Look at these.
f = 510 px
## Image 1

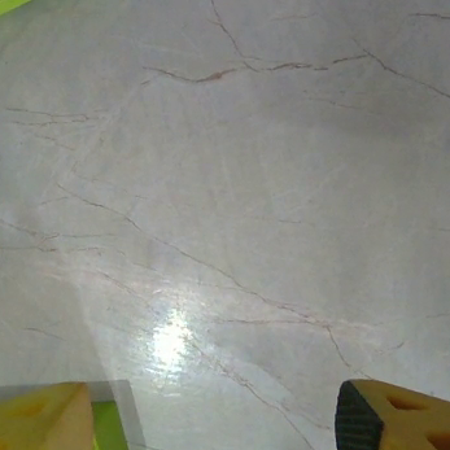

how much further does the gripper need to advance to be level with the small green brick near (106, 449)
approximately 2.4 inches
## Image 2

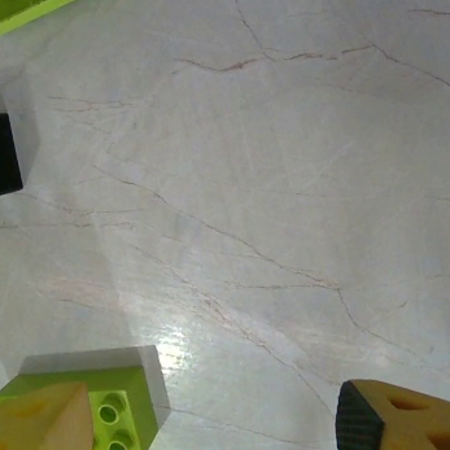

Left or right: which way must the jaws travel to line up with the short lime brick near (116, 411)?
left
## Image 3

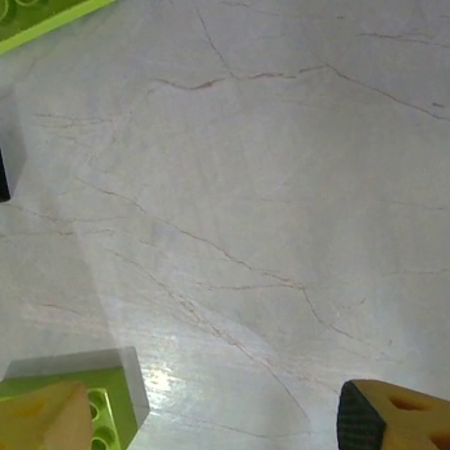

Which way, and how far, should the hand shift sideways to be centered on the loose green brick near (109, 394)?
left by 1.7 inches
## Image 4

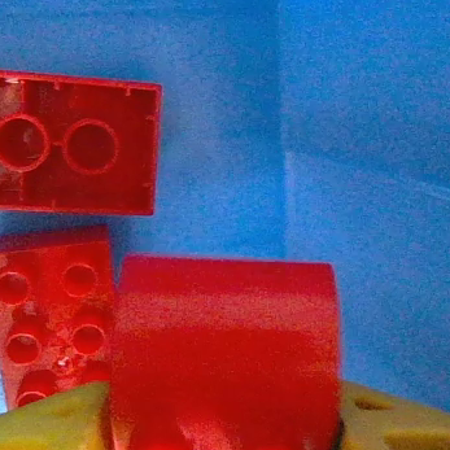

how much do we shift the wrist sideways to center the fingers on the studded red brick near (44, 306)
left by 1.7 inches
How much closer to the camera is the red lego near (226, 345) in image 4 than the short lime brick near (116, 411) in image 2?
4.9 inches
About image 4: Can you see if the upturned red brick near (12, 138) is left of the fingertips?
yes
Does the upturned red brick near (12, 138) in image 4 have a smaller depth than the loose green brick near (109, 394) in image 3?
yes
